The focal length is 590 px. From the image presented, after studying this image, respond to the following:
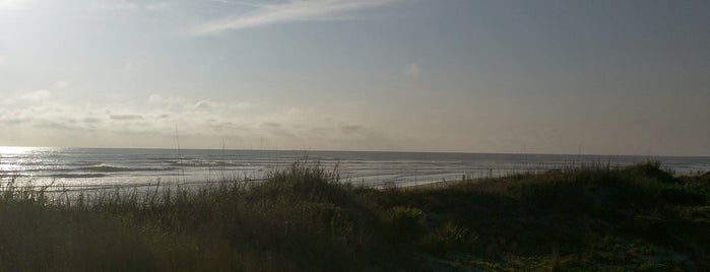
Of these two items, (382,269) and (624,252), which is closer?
(382,269)

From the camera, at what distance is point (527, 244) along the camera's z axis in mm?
10656

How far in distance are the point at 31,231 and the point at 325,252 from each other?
3.39m

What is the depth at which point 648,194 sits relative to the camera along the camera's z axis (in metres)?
15.9

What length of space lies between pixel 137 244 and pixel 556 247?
7249 millimetres

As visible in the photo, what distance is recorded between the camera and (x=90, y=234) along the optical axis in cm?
623

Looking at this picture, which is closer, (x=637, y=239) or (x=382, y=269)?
(x=382, y=269)

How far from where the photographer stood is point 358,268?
24.9 feet

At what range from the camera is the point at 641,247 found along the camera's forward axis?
10.7 metres

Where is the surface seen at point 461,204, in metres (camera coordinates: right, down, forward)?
(2.45, 1.57, 13.45)

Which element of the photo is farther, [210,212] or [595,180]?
[595,180]

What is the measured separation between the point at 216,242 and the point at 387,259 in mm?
2718

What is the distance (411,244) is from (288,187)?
274cm

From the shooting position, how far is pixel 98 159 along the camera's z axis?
66625mm

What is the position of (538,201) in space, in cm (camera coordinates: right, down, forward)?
(452, 161, 1441)

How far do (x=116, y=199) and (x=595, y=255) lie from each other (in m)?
7.85

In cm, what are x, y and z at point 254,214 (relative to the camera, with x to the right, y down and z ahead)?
(-138, 108, 802)

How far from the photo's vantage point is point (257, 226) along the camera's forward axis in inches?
306

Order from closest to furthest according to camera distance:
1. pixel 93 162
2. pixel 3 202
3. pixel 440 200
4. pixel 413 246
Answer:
pixel 3 202 < pixel 413 246 < pixel 440 200 < pixel 93 162

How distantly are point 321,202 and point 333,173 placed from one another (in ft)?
6.98

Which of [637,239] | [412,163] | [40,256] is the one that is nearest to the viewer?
[40,256]

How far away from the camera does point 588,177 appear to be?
17.6 metres

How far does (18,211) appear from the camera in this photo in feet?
22.6
